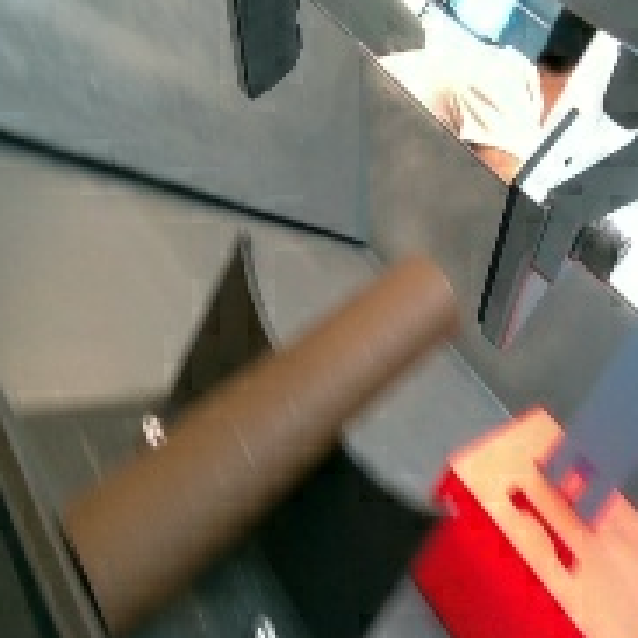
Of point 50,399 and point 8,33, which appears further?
point 8,33

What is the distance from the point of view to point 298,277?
468 mm

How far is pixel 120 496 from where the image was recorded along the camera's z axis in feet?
0.533

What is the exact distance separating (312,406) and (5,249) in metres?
0.172

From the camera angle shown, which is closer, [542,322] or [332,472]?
[332,472]

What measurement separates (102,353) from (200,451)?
108mm

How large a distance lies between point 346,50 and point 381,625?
1.793 feet

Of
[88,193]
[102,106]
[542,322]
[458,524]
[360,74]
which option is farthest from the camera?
[360,74]

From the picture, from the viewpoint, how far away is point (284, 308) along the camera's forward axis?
16.11 inches

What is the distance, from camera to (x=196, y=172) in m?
0.438

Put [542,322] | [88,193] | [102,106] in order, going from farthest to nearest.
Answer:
[542,322] → [102,106] → [88,193]

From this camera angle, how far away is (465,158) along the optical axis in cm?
63.2

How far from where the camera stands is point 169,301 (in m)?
0.320

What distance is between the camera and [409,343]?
207 mm

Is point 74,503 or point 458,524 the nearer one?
point 74,503

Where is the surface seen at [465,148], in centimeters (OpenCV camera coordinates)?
(17.5, -15.3, 63.4)

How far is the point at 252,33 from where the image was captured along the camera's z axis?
175mm

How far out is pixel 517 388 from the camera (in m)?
0.572

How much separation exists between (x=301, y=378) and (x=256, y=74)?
79 mm

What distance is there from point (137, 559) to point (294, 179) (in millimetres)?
423

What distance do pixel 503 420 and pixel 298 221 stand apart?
258 mm

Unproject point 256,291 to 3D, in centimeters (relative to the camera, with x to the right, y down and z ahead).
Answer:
(-2.6, -0.9, 23.2)

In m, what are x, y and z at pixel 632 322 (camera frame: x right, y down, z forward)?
(0.321, 0.003, 0.538)
